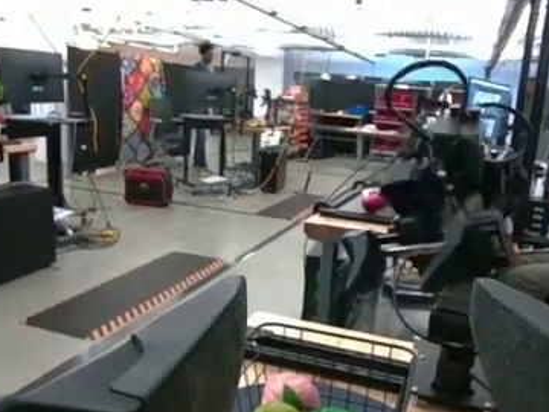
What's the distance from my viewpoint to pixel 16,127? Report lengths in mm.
3889

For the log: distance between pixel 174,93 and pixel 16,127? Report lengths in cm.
238.3

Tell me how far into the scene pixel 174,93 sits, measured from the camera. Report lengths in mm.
6025

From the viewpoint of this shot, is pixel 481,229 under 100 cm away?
yep

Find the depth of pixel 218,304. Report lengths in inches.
3.5

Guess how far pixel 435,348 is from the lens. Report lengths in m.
0.847

